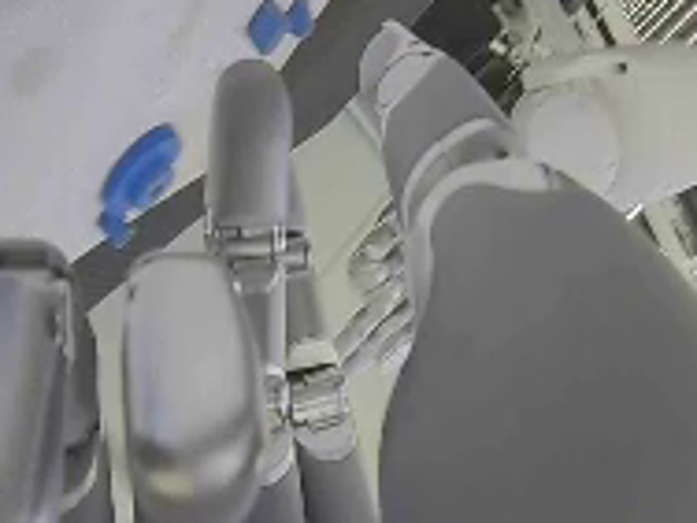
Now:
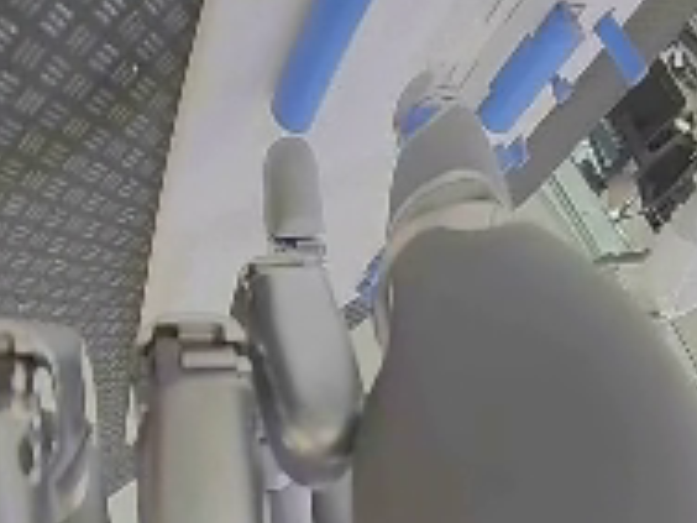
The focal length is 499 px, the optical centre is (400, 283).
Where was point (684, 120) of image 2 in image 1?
[500, 43]
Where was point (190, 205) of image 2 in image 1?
out of view
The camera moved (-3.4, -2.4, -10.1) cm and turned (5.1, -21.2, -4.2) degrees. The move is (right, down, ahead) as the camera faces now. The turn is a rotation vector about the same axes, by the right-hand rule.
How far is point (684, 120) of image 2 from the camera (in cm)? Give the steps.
In image 1: (500, 43)
Lens distortion: too large to triangulate
Estimated depth ≈ 154.2 cm
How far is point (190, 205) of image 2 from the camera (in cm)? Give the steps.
In image 1: out of view, so can't triangulate
Estimated depth ≈ 17.7 cm
